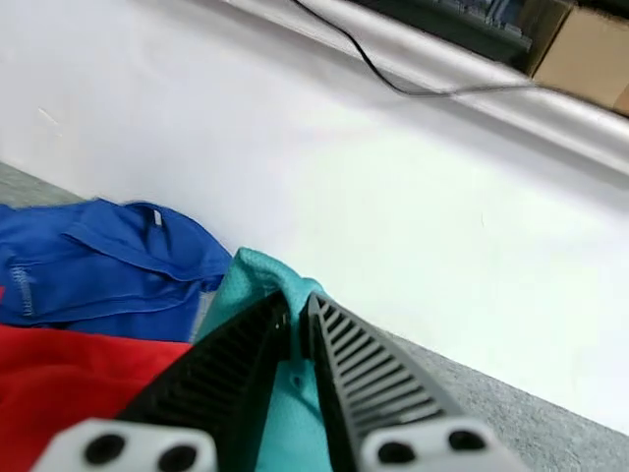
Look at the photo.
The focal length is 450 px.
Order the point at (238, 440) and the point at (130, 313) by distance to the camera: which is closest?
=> The point at (238, 440).
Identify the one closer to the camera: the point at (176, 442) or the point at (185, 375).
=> The point at (176, 442).
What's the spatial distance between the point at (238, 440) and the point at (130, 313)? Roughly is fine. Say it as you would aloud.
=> Three hundred twenty-one millimetres.
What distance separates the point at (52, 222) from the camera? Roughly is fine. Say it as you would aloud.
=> Four hundred seventeen millimetres.
